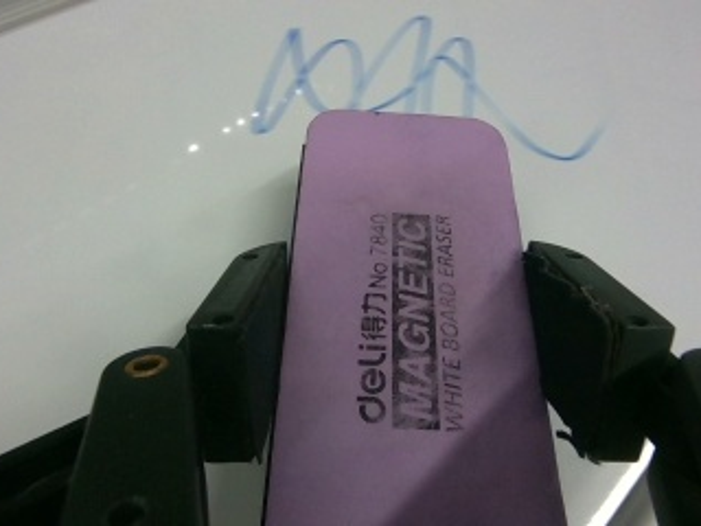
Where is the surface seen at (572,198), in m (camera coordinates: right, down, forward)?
(0.071, -0.021, 0.149)

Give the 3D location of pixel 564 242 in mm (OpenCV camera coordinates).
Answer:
(64, -6, 141)

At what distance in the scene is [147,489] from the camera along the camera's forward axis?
47 millimetres

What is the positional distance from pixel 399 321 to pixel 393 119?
0.049m

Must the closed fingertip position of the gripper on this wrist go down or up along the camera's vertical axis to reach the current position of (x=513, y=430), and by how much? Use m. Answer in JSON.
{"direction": "down", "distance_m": 0.020}

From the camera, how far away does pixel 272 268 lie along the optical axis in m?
0.086

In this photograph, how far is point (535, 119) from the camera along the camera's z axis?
165 millimetres

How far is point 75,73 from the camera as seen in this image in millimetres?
164

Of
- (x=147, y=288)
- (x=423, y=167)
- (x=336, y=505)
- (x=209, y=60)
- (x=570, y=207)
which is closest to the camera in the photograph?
(x=336, y=505)

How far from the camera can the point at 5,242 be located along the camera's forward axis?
0.131 metres

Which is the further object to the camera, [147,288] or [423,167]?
[147,288]

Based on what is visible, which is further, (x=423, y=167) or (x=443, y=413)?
(x=423, y=167)

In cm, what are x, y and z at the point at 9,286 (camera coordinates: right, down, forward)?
(-8.9, 0.6, 12.5)

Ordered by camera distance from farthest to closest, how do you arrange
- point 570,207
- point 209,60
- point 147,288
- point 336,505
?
1. point 209,60
2. point 570,207
3. point 147,288
4. point 336,505

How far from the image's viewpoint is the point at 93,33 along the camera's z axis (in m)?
0.173

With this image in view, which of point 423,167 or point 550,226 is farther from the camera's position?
point 550,226

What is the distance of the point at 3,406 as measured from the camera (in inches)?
4.36

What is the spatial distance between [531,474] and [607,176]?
11.7 centimetres

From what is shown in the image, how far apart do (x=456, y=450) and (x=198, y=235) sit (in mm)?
93

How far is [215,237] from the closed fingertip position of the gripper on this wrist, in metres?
0.057

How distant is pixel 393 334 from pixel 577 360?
30 mm

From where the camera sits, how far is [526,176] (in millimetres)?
152

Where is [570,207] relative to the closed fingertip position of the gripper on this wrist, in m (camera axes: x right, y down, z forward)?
(0.057, -0.025, 0.034)

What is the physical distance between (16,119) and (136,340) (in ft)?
0.295

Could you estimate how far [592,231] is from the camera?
143 mm

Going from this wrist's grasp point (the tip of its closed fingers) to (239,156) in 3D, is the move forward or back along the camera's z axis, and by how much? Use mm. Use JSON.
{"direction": "forward", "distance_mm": 37}

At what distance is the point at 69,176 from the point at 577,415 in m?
0.147
